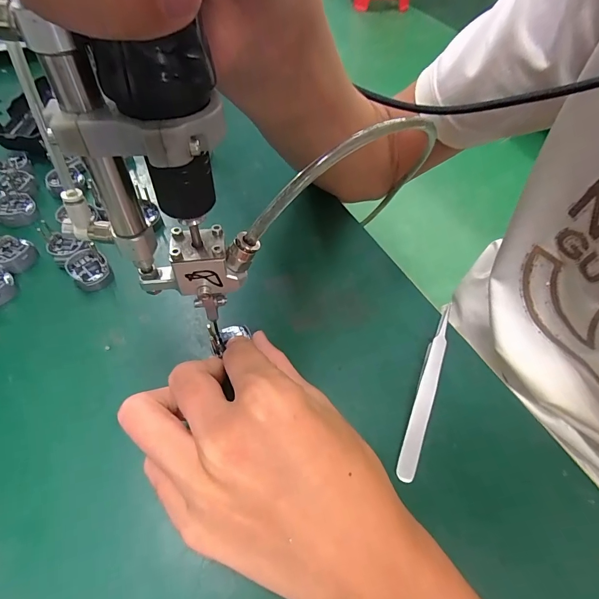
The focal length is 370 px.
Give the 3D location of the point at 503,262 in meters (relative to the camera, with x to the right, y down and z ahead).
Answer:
(0.174, -0.031, 0.328)

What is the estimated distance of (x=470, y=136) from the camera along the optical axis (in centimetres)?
29.0

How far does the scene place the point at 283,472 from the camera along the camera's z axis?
129mm

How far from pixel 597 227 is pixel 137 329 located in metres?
0.309

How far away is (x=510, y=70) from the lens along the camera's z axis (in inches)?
9.49

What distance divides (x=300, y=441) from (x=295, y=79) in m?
0.150

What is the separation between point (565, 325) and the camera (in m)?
0.316

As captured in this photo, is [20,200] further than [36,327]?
Yes

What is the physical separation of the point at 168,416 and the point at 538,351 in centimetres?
31.8

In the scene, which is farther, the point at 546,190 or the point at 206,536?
the point at 546,190

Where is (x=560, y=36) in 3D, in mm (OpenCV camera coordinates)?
(146, -147, 218)

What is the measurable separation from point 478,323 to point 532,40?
0.253m

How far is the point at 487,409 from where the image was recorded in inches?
8.40

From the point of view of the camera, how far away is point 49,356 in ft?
0.721

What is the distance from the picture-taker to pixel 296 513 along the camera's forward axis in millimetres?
128

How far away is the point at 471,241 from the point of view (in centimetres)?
117.6

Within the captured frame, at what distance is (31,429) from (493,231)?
1.251m

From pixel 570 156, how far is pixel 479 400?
17.2 centimetres

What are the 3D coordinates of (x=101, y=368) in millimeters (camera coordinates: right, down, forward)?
(-121, 42, 221)

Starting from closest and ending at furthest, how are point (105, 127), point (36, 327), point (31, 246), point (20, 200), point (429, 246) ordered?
point (105, 127) < point (36, 327) < point (31, 246) < point (20, 200) < point (429, 246)

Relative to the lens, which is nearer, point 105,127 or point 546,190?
point 105,127

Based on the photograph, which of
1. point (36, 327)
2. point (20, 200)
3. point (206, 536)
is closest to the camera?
point (206, 536)

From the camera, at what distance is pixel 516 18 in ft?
0.763
